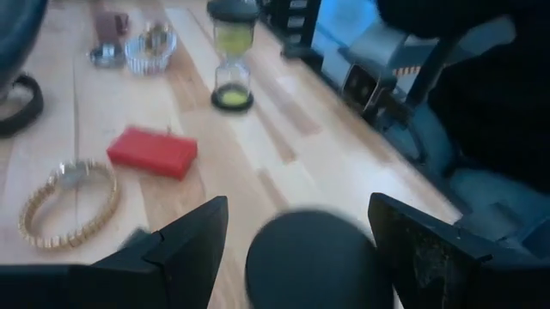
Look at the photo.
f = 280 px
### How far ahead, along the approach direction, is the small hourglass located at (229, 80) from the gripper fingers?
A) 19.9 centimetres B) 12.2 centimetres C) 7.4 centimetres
A

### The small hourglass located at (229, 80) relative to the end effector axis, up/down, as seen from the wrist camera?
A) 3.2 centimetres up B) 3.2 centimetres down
A

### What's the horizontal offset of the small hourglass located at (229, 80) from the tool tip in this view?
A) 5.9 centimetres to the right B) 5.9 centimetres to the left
B

